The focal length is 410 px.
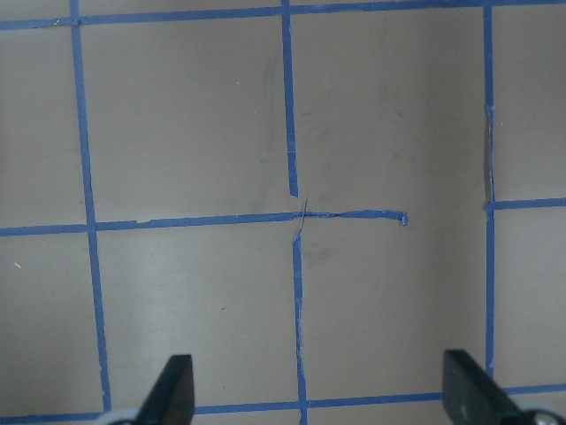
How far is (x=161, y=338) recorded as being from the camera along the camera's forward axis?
0.51 m

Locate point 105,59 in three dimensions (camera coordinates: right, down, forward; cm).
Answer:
(-20.7, -17.8, 47.4)

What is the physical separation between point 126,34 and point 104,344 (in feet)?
1.22

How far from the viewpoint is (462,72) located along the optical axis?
1.586 ft

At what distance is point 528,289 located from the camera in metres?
0.51

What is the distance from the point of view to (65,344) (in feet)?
1.66

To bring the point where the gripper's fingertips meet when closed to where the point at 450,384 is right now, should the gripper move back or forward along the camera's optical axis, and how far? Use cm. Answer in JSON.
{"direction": "back", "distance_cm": 2.1}

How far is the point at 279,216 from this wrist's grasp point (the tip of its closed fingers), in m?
0.34

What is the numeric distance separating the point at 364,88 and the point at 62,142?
362mm

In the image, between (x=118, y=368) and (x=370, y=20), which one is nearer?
(x=370, y=20)

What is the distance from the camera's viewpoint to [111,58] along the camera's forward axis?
474mm

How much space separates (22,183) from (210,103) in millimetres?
243

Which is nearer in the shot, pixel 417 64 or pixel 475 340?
pixel 417 64

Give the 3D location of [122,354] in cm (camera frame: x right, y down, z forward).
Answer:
(-20.0, 17.4, 50.8)

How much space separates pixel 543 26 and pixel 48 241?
0.64 m

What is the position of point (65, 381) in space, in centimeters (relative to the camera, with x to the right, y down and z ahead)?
(-27.3, 20.9, 51.0)

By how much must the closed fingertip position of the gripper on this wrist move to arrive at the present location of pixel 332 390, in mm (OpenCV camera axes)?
(48, 164, 357)

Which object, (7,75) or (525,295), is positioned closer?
(7,75)

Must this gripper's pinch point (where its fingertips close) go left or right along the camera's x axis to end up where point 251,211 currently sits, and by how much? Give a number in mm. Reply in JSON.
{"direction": "left", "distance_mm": 51}

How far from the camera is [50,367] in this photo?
508 millimetres

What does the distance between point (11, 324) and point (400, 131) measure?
52.9 centimetres

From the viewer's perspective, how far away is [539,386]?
52.2 cm

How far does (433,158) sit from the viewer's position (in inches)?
19.40

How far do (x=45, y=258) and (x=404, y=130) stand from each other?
0.46 m

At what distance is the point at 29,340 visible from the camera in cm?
50.4
